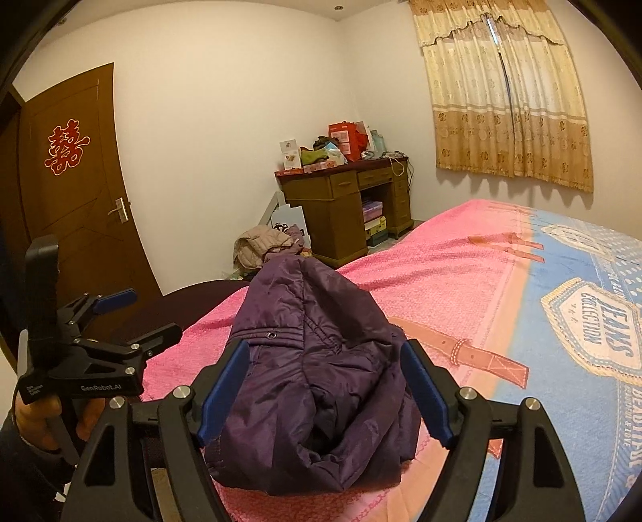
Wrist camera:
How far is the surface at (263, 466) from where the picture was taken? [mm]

131 mm or so.

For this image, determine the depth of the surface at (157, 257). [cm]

156.4 cm from the camera.

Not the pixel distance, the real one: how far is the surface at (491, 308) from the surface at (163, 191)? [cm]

Estimated: 197.4 cm.

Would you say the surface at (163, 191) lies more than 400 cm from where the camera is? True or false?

False

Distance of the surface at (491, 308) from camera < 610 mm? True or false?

True

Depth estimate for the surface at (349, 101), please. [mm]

It's roughly 2395 mm from the lens.

